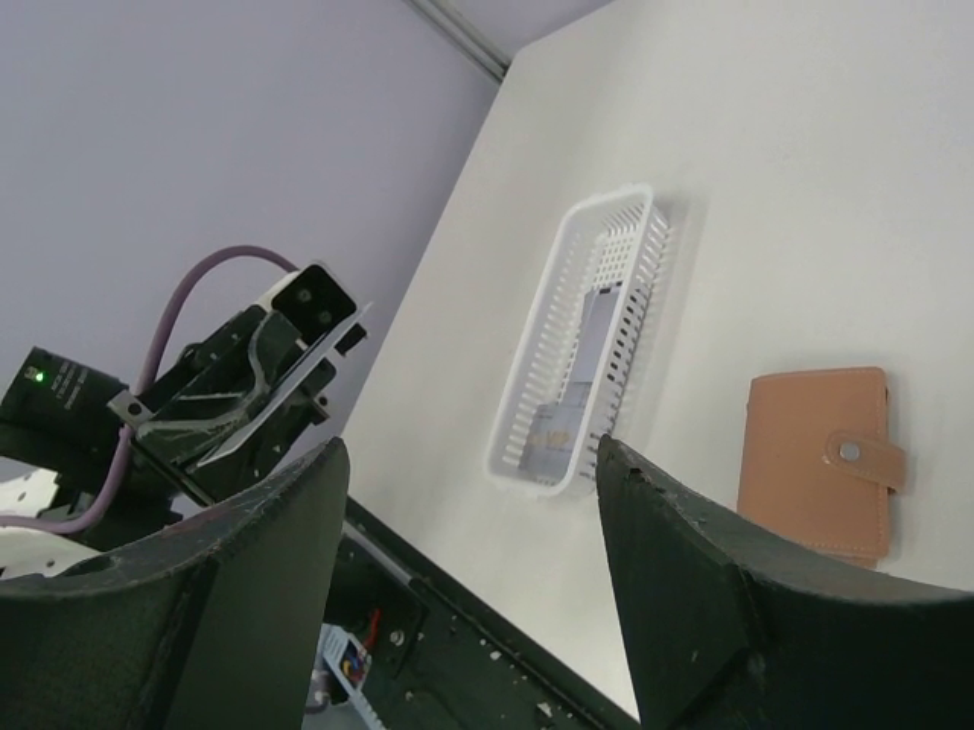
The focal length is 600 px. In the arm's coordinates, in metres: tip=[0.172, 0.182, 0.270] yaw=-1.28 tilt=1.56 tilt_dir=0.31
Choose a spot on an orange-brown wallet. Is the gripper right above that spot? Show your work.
Orange-brown wallet: pixel (824, 467)
Where the gripper would land: (865, 639)
Gap right in the image ≈ 0.016 m (measured in the arm's xy plane; from this camera angle, the point appears left of the landing spot)
Gap up in the image ≈ 0.082 m
Image right, in the arm's axes = (cos(yaw), sin(yaw)) = (cos(-1.28), sin(-1.28)) = (0.287, -0.958)
Image up, in the arm's axes = (-sin(yaw), cos(yaw)) = (0.958, 0.287)
Move = gap right × image right + gap up × image up = 0.016 × (0.287, -0.958) + 0.082 × (0.958, 0.287) = (0.083, 0.008) m
New position = tip + move = (0.172, 0.182) + (0.083, 0.008) = (0.255, 0.190) m
Distance to move = √(0.083² + 0.008²) = 0.083 m
Lined up (within 0.02 m)? 0.083 ≥ 0.02, so no
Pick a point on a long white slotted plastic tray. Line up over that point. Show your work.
Long white slotted plastic tray: pixel (611, 244)
Where the gripper would land: (865, 639)
Gap right in the image ≈ -0.084 m
Gap up in the image ≈ 0.361 m
Image right, in the arm's axes = (cos(yaw), sin(yaw)) = (cos(-1.28), sin(-1.28)) = (0.287, -0.958)
Image up, in the arm's axes = (-sin(yaw), cos(yaw)) = (0.958, 0.287)
Move = gap right × image right + gap up × image up = -0.084 × (0.287, -0.958) + 0.361 × (0.958, 0.287) = (0.322, 0.184) m
New position = tip + move = (0.172, 0.182) + (0.322, 0.184) = (0.494, 0.366) m
Distance to move = √(0.322² + 0.184²) = 0.371 m
Lined up before moving (within 0.02 m)? 0.371 ≥ 0.02, so no
